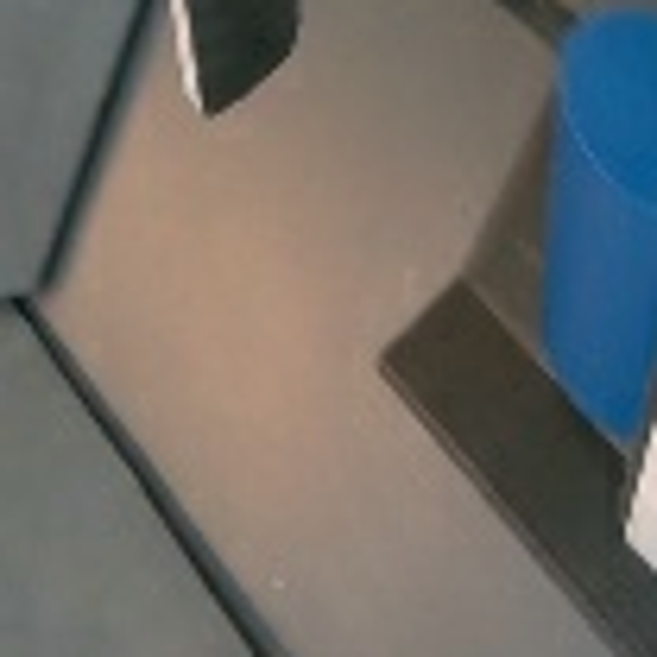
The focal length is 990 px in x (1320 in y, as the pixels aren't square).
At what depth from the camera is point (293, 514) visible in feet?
1.315

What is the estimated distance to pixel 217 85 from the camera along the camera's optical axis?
163 mm

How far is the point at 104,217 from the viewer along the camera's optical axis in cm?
45.3

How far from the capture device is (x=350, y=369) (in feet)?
1.256

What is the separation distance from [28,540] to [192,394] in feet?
0.281

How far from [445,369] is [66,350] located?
0.218 meters

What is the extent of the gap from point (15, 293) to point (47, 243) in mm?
26

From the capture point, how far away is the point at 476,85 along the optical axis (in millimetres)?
350

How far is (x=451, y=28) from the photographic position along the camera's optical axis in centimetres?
35.5

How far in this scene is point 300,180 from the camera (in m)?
0.393

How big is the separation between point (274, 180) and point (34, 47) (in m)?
0.116

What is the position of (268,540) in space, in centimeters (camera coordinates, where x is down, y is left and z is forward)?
(6.6, 2.5, 40.8)

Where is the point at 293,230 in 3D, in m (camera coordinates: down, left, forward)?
(-0.028, 0.013, 0.396)

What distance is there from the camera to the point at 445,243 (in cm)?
35.9

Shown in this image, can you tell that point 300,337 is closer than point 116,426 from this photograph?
Yes

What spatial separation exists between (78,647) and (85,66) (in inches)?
7.26

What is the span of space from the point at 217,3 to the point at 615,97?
0.345 ft

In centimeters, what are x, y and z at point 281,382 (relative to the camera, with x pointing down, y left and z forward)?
(1.7, 1.9, 40.2)

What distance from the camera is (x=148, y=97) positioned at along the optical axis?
0.435 m

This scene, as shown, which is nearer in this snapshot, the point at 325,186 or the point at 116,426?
the point at 325,186
